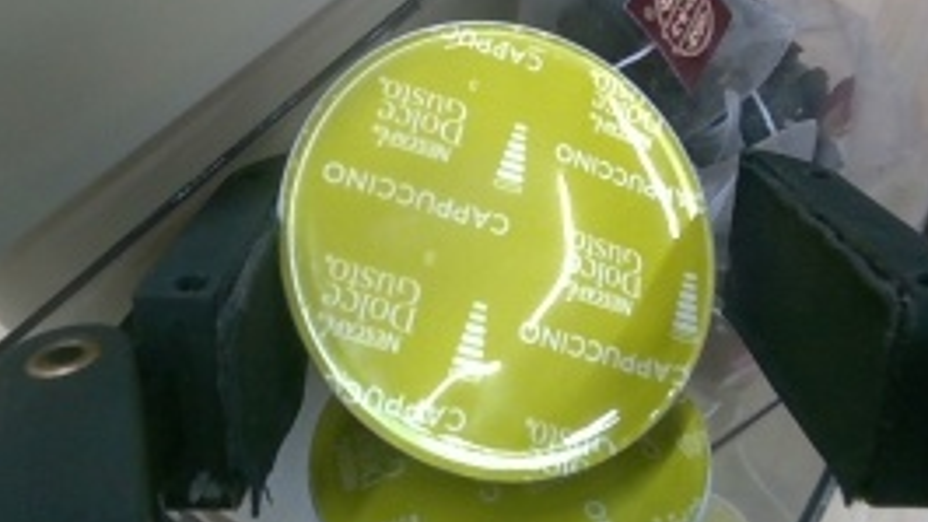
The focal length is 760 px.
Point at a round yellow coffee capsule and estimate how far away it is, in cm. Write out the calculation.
Position in the image: (499, 250)
Endpoints: (497, 26), (497, 478)
Span in pixels = 478 − 26 = 452 px
Actual span ≈ 4.6 cm
Distance = focal length × actual span / span in pixels = 760 × 4.6 / 452 = 7.7 cm
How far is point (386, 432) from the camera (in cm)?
6.9
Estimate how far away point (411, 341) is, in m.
0.073
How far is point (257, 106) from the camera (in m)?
0.102
